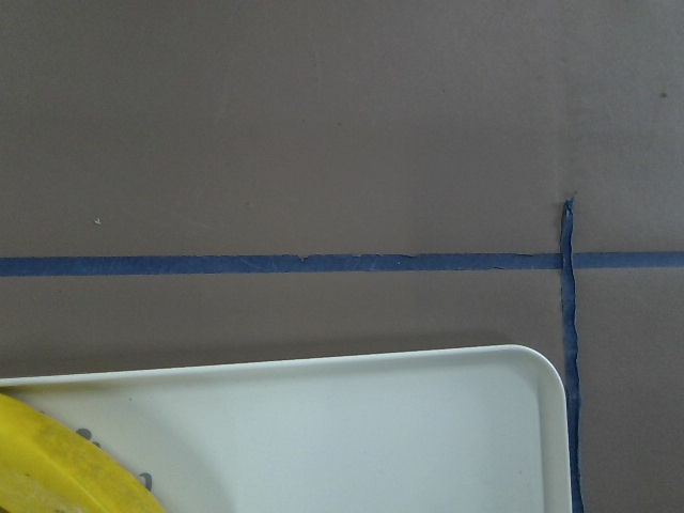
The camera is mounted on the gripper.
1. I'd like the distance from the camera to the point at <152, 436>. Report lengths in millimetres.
261 millimetres.
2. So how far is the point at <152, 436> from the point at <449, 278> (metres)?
0.187 metres.
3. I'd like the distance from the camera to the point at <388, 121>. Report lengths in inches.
11.7 inches.
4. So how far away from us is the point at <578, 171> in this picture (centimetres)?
31.7 centimetres.
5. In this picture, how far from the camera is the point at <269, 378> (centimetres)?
27.4 centimetres.
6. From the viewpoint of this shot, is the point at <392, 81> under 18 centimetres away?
No.
